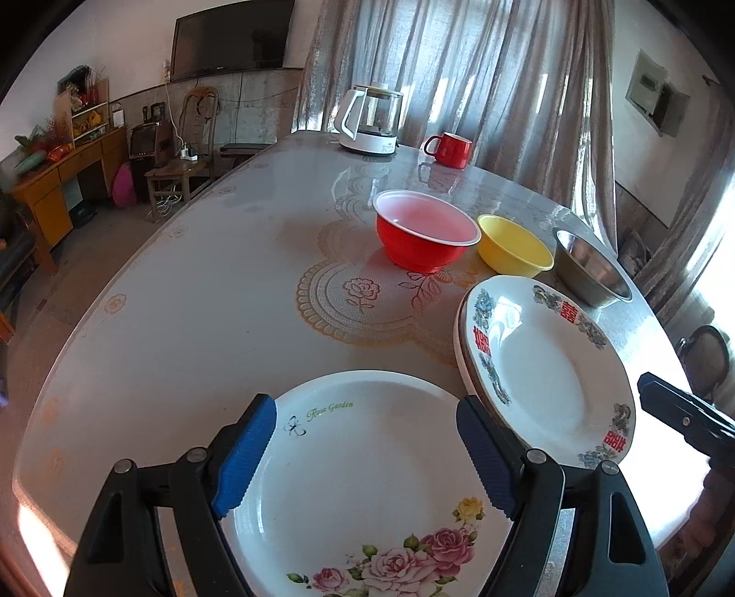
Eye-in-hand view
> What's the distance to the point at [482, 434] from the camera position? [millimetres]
Close to 89 millimetres.
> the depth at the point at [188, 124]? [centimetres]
About 144.1 centimetres from the camera.
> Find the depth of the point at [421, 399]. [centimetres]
The camera is 16.0 centimetres from the point at [421, 399].
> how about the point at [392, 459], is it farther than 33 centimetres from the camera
no
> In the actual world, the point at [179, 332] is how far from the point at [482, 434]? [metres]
~0.212 metres
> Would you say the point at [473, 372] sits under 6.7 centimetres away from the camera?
no
